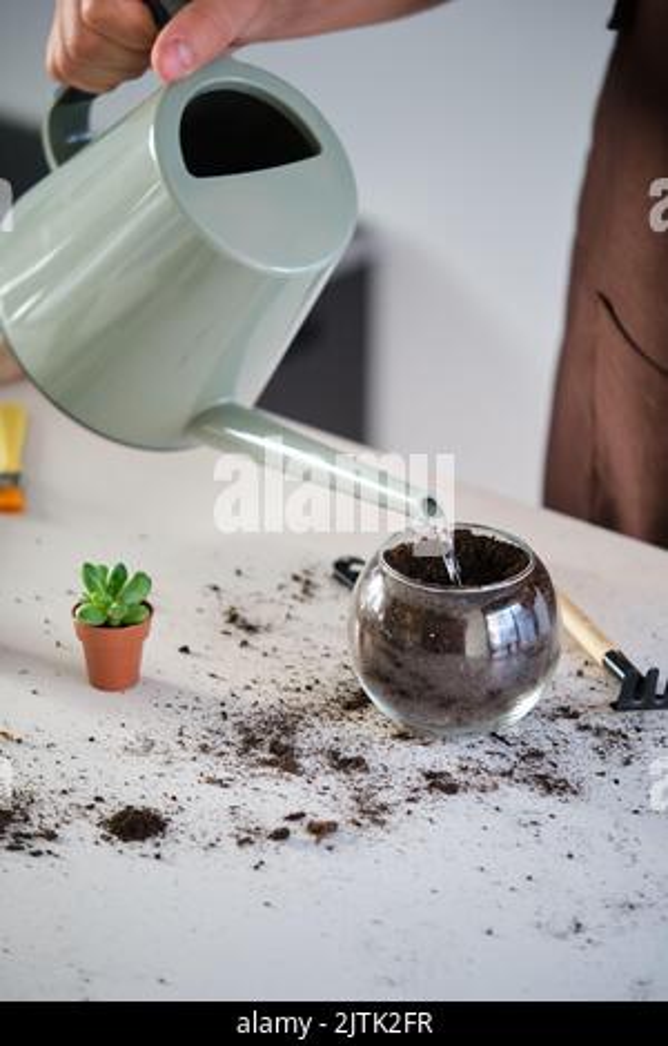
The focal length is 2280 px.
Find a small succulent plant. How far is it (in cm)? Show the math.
Location: (112, 597)
Edge pixels: (83, 595), (145, 599)
Apparent span = sqrt((145 - 83)**2 + (599 - 595)**2) = 62 px
Physical span ~ 3.8 cm
Depth = focal length * physical span / apparent span = 2280 * 3.8 / 62 = 139.7 cm
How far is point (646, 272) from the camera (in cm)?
167.4
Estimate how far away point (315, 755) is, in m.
1.363
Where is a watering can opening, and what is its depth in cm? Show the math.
Location: (241, 134)
Edge pixels: (181, 132), (317, 141)
Apparent span = sqrt((317 - 181)**2 + (141 - 132)**2) = 136 px
Physical span ~ 8.2 cm
Depth = focal length * physical span / apparent span = 2280 * 8.2 / 136 = 137.5 cm
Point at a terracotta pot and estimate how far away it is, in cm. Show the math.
Location: (114, 653)
Edge pixels: (76, 608), (123, 688)
Apparent span = sqrt((123 - 76)**2 + (688 - 608)**2) = 93 px
Physical span ~ 5.7 cm
Depth = focal length * physical span / apparent span = 2280 * 5.7 / 93 = 139.7 cm
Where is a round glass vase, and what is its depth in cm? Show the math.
Location: (455, 642)
Edge pixels: (350, 646), (557, 639)
Apparent span = sqrt((557 - 350)**2 + (646 - 639)**2) = 207 px
Physical span ~ 12.1 cm
Depth = focal length * physical span / apparent span = 2280 * 12.1 / 207 = 133.3 cm
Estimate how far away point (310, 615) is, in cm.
151.7
